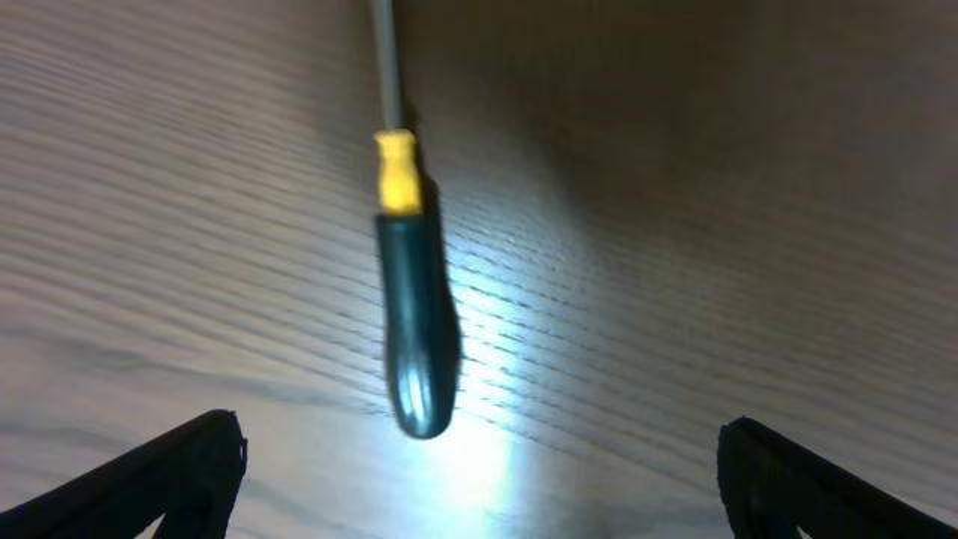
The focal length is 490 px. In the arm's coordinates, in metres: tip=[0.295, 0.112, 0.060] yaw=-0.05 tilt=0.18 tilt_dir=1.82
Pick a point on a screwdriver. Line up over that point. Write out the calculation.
Screwdriver: at (421, 319)
Where the gripper would land: (491, 308)
Offset right in the picture ≈ -0.021 m
Offset up in the picture ≈ 0.002 m
Picture right, in the arm's axes = (cos(yaw), sin(yaw)) = (cos(-0.05), sin(-0.05)) = (0.999, -0.050)
Picture up, in the arm's axes = (-sin(yaw), cos(yaw)) = (0.050, 0.999)
Move = offset right × picture right + offset up × picture up = -0.021 × (0.999, -0.050) + 0.002 × (0.050, 0.999) = (-0.021, 0.003) m
Goal = tip + move = (0.295, 0.112) + (-0.021, 0.003) = (0.274, 0.115) m
Distance to move = √((-0.021)² + 0.003²) = 0.021 m
Lined up to begin with (within 0.02 m)? 0.021 ≥ 0.02, so no
